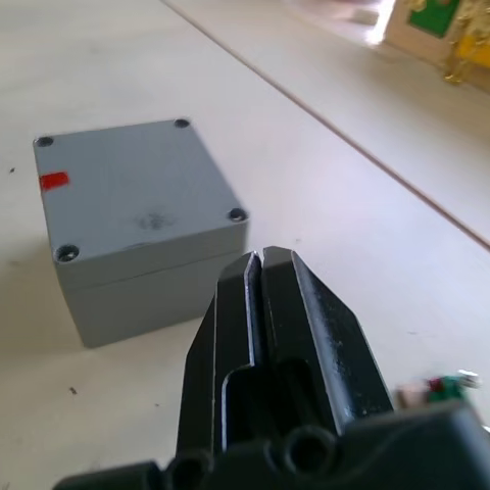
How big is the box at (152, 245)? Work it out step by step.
Physical size ~ 8.4 cm
Edges: (128, 126), (168, 325)
Size in pixels = sqrt((168 - 128)**2 + (325 - 126)**2) = 203 px
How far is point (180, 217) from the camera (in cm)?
13.5
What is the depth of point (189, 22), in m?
0.388
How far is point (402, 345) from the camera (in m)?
0.163
